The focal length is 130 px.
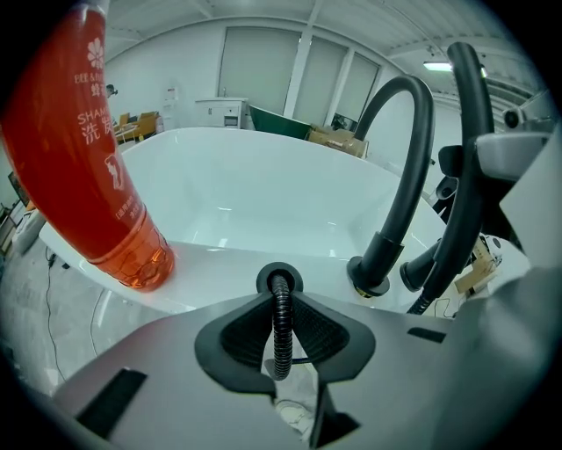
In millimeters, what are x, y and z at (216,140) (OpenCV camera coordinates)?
(-314, -432, 554)

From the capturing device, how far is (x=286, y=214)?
80.8 cm

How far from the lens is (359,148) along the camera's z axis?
161.4 centimetres

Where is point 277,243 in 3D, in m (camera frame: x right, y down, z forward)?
(-0.015, 0.097, 0.742)

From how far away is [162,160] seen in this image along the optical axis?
44.9 cm

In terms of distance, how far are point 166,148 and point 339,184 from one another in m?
0.94

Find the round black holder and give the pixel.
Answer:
(262,282)

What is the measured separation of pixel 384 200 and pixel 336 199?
0.36 meters

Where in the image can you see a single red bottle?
(96,175)

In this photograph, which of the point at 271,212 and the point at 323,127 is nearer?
the point at 271,212

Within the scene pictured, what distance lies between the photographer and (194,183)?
634mm

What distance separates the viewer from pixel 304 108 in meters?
2.31

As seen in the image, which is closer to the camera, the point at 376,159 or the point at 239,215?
the point at 239,215

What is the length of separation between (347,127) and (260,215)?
135.41 inches

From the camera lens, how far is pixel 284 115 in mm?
2356

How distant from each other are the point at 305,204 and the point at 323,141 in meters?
1.44

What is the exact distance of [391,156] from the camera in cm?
278.6

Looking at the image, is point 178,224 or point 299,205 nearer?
point 178,224

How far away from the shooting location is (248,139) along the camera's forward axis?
0.57 meters
